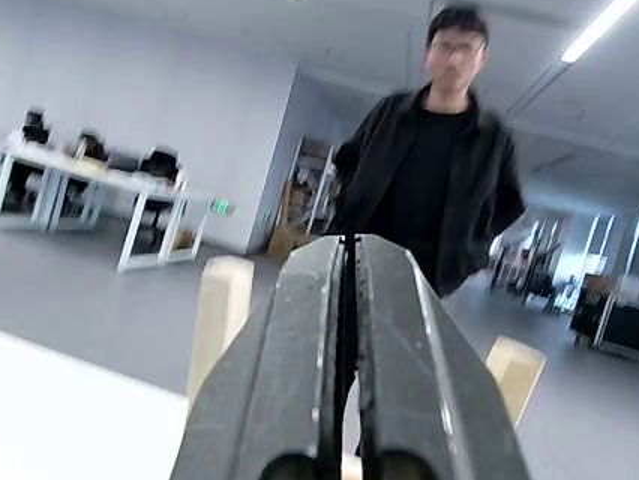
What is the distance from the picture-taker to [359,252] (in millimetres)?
84

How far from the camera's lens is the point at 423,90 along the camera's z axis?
1400 mm

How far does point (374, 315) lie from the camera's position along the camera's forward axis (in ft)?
0.221

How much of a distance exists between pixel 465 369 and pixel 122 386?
1.915ft

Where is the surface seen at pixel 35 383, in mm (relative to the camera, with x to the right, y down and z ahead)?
(-308, 155, 530)

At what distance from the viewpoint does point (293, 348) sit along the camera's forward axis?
65mm

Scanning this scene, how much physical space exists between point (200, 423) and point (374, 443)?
0.074ft

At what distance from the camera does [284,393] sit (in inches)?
2.41

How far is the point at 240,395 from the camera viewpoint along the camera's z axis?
0.204 feet

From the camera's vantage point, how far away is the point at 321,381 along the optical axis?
2.44 inches

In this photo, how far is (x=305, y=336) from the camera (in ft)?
0.220

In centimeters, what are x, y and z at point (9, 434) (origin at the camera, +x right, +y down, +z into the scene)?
(-27.7, 17.4, 43.9)

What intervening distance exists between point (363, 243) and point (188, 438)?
0.042 metres

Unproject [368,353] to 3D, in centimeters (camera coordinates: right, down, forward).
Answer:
(0.7, 1.6, 6.3)

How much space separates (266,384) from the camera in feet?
0.205
